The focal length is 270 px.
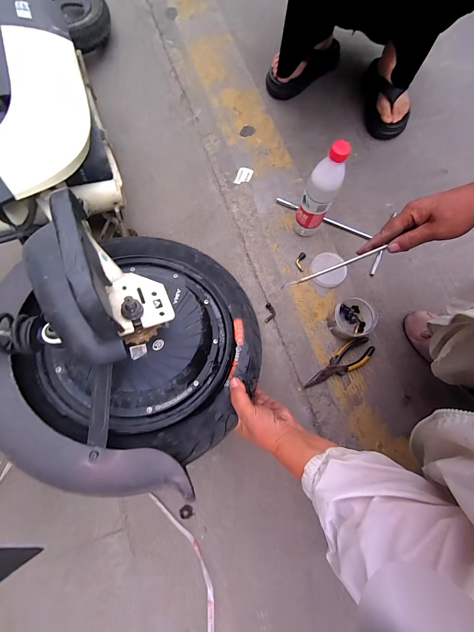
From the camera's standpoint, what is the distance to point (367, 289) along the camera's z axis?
2.081 feet

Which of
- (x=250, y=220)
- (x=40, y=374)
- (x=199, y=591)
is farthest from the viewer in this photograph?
(x=250, y=220)

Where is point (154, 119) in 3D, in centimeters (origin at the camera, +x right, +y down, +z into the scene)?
(-22.4, -53.1, 74.0)

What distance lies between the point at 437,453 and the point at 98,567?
1.932ft

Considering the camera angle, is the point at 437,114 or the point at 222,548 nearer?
the point at 222,548

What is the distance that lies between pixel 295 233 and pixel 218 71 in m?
0.54

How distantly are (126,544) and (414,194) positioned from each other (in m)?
1.00

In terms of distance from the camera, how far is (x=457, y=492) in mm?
203

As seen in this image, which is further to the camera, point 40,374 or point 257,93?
point 257,93

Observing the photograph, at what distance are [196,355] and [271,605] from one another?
47.2cm

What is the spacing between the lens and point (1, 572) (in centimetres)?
27.9

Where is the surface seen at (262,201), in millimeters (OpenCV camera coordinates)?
(64, -287, 686)

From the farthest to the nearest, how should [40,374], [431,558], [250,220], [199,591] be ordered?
[250,220] > [199,591] > [40,374] > [431,558]

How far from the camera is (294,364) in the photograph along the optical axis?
583mm

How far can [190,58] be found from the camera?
0.78 metres

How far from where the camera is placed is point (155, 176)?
0.70 m

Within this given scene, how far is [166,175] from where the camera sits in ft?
2.31

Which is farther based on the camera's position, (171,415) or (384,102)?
(384,102)

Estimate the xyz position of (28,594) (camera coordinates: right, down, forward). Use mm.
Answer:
(-364, 486, 477)

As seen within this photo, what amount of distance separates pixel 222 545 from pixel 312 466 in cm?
32.0

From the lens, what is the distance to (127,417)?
1.160 feet

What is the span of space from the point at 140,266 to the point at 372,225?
0.56 m

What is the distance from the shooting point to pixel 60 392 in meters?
0.35
